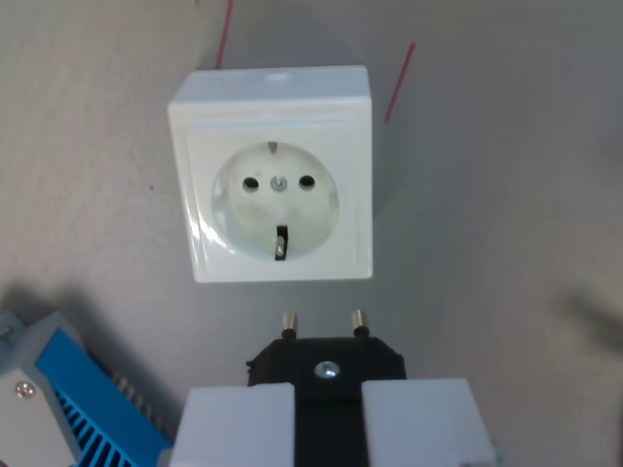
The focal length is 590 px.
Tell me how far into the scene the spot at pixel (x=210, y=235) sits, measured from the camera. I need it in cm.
18.8
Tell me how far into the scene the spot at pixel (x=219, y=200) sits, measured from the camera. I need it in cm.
18.7
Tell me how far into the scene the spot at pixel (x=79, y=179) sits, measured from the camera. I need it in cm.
23.5
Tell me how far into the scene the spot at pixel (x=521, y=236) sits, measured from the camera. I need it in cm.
24.2
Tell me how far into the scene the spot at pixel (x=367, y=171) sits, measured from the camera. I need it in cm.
18.0
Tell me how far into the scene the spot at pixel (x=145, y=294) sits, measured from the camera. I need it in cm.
25.8
